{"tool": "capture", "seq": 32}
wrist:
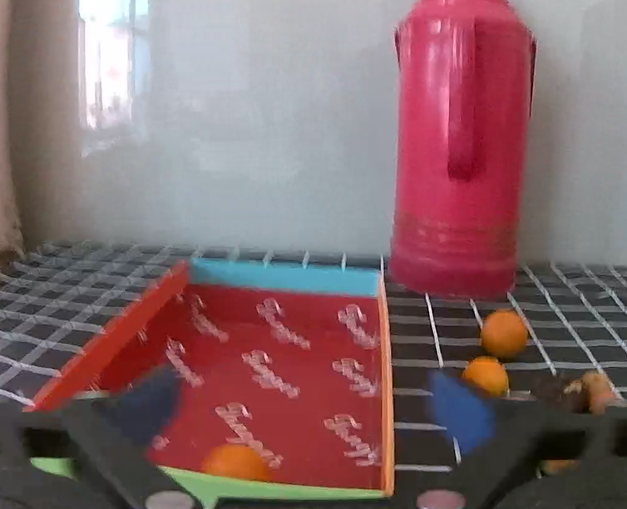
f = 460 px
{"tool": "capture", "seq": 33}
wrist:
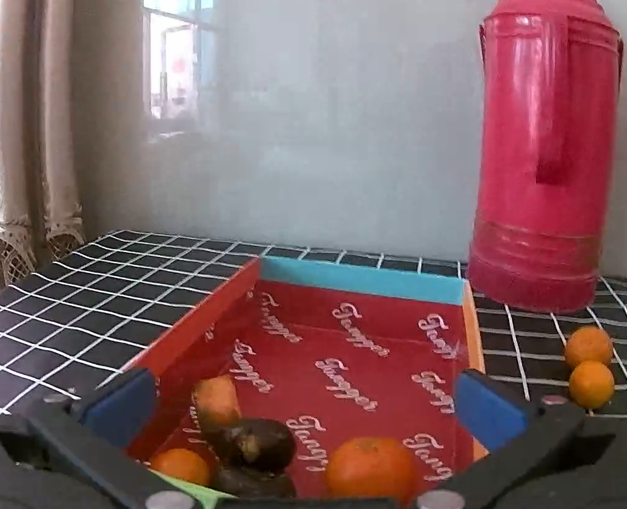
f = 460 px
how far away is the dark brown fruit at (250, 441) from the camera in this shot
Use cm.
19.4 centimetres.
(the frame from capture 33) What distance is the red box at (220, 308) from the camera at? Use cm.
30.2 centimetres.
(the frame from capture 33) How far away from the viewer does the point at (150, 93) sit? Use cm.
61.3 centimetres.
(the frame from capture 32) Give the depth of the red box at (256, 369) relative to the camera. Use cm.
32.8 centimetres.
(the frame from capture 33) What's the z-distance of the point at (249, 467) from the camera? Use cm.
19.1 centimetres.
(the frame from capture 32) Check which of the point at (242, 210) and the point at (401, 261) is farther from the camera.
The point at (242, 210).
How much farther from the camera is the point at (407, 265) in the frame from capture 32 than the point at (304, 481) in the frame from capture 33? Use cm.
27.3 centimetres.
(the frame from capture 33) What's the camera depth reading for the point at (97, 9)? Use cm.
59.7 centimetres.
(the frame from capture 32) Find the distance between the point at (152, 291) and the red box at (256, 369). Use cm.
9.5 centimetres.
